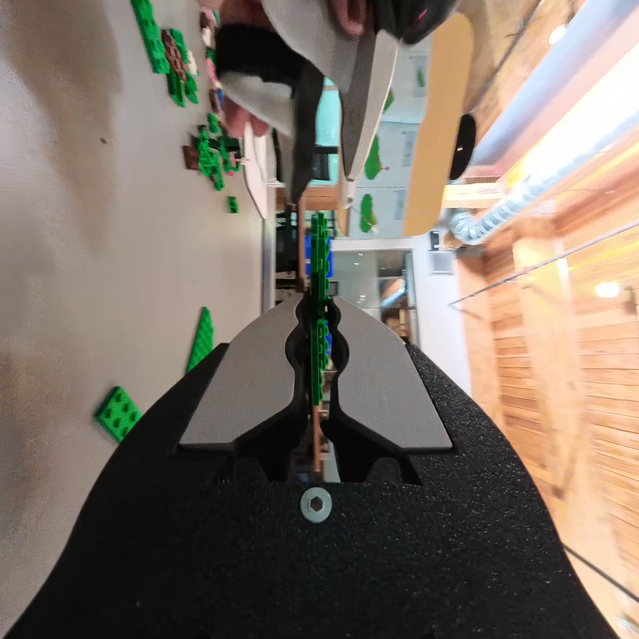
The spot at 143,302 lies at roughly 6 inches from the camera.
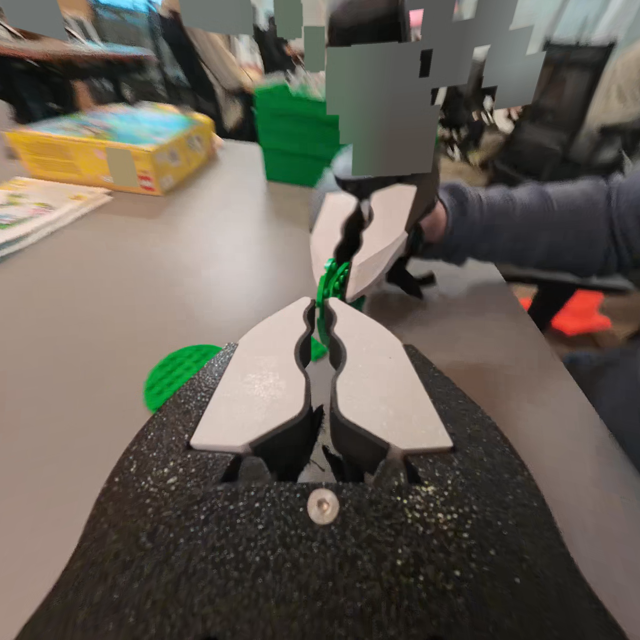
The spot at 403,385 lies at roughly 3 inches from the camera.
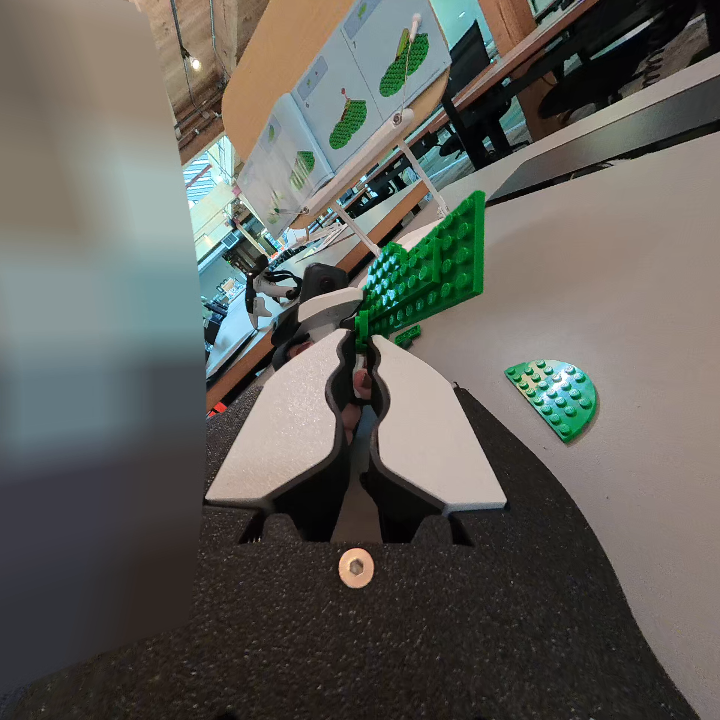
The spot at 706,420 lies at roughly 5 inches from the camera.
